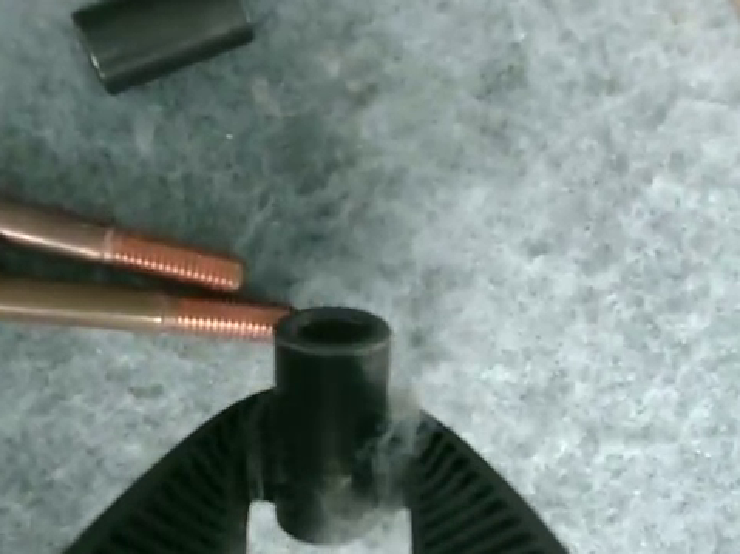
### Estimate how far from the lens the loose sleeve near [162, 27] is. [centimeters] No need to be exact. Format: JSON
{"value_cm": 14}

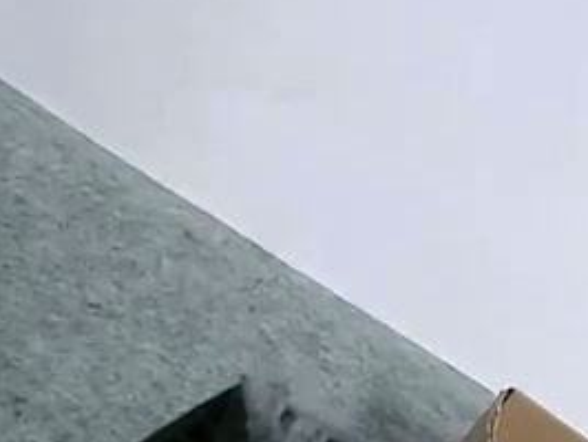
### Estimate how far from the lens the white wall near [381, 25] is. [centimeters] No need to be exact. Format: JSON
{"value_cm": 42}

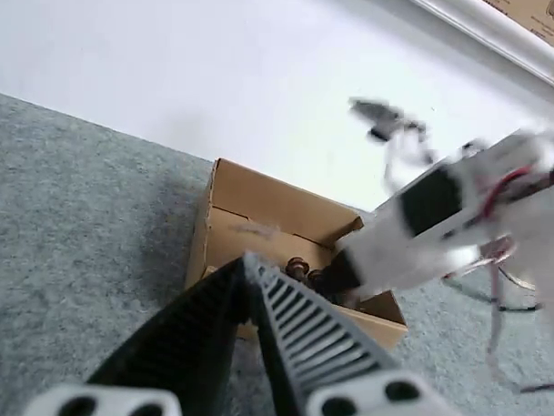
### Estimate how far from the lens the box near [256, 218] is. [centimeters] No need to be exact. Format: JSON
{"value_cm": 40}

